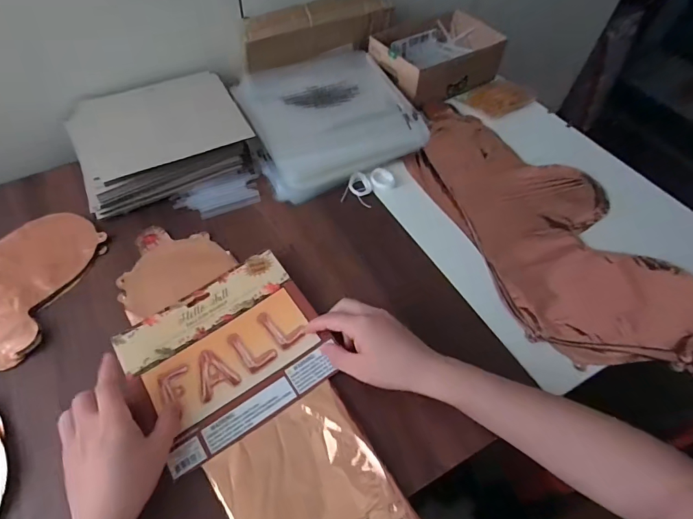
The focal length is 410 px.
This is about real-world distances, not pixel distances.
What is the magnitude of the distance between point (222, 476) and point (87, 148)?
0.44m

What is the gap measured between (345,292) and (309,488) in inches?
7.70

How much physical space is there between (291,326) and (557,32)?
830 mm

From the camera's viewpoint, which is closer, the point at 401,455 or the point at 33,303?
the point at 401,455

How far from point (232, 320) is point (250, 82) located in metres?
0.38

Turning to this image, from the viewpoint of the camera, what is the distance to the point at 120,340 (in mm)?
407

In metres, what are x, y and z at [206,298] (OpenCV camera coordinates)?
(-0.156, 0.044, 0.438)

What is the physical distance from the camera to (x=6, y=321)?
1.328 feet

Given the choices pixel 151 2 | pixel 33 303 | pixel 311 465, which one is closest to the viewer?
pixel 311 465

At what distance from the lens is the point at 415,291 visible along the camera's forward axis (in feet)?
1.53

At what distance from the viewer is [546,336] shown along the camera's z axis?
0.44 metres

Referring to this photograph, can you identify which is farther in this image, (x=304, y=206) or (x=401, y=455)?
(x=304, y=206)

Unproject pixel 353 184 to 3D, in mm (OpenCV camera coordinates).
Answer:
(7, -102, 555)

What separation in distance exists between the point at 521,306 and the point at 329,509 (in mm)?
288

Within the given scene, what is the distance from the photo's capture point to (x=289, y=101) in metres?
0.59

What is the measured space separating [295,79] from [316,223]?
0.25 meters

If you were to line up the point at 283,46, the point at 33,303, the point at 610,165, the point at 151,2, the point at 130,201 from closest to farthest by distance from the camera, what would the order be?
the point at 33,303 → the point at 130,201 → the point at 283,46 → the point at 610,165 → the point at 151,2

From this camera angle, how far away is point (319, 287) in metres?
0.46

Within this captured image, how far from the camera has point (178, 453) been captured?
0.35 meters

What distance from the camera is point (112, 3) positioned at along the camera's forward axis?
0.76 meters

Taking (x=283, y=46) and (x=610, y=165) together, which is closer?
(x=283, y=46)

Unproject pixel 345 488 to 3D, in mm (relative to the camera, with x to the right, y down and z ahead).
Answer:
(-2, 196, 346)

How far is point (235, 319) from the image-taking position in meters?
0.42
